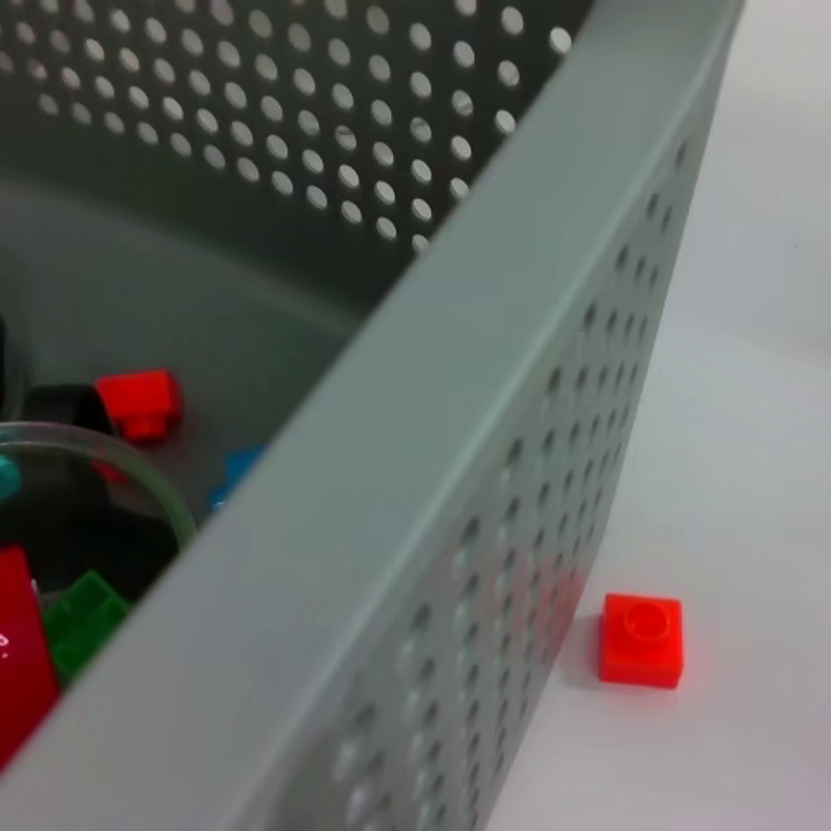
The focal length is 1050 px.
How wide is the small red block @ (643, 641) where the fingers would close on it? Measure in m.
0.017
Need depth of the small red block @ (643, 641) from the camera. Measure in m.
0.213
